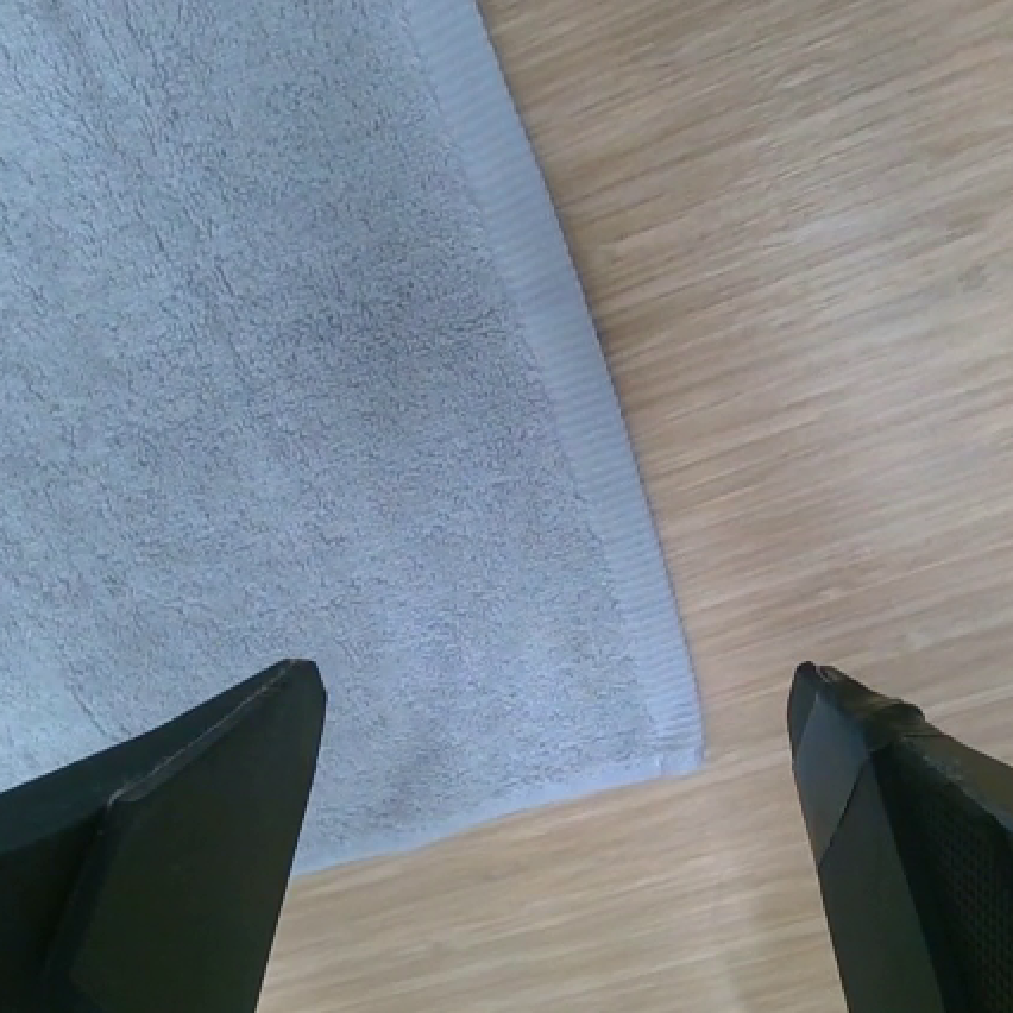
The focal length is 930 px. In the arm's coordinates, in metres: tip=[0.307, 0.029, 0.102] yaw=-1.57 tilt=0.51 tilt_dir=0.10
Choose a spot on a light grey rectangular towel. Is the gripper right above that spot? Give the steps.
Light grey rectangular towel: pixel (208, 379)
Going straight down, the gripper lands at: (576, 515)
Gap right in the picture ≈ -0.088 m
Gap up in the picture ≈ 0.033 m
Picture right, in the arm's axes = (cos(yaw), sin(yaw)) = (cos(-1.57), sin(-1.57)) = (0.001, -1.000)
Picture up, in the arm's axes = (-sin(yaw), cos(yaw)) = (1.000, 0.001)
Move = gap right · picture right + gap up · picture up = -0.088 · (0.001, -1.000) + 0.033 · (1.000, 0.001) = (0.033, 0.088) m
New position = tip + move = (0.307, 0.029) + (0.033, 0.088) = (0.340, 0.117) m
Length of the move = √(0.033² + 0.088²) = 0.094 m
Lined up (within 0.02 m)? 0.094 ≥ 0.02, so no
